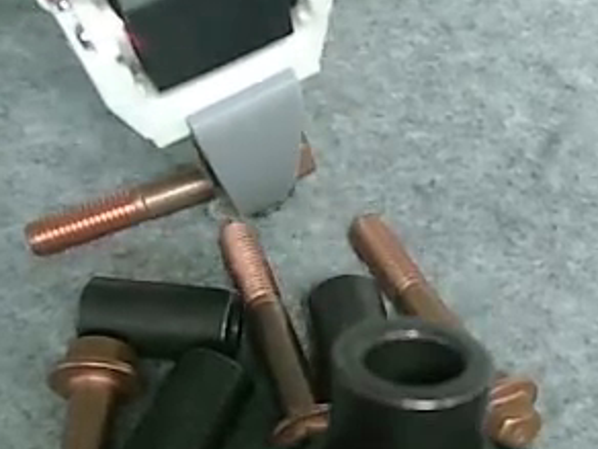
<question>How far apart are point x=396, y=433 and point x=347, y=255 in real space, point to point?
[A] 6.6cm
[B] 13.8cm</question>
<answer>B</answer>
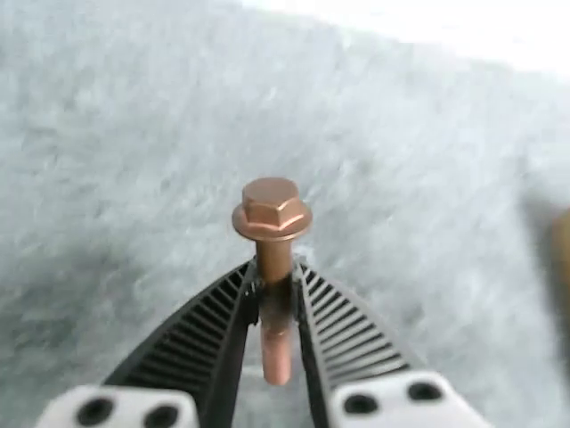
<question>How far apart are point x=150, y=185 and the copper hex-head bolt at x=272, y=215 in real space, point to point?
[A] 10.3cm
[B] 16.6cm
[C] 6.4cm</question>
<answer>B</answer>
